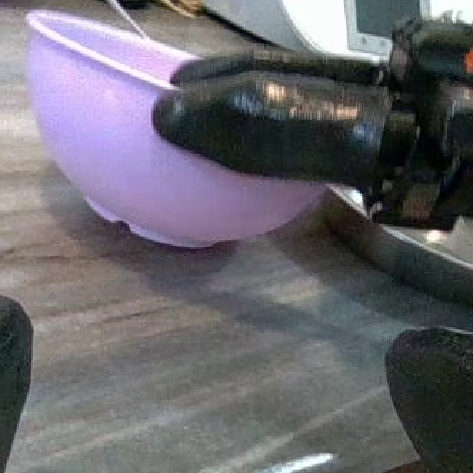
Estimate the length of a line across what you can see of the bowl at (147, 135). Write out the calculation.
Actual size: about 11.1 cm
Endpoints: (27, 17), (249, 236)
Size in pixels = sqrt((249 - 27)^2 + (236 - 17)^2) = 312 px
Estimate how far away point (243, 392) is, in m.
0.186
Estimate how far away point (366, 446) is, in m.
0.181
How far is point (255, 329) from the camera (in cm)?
21.3
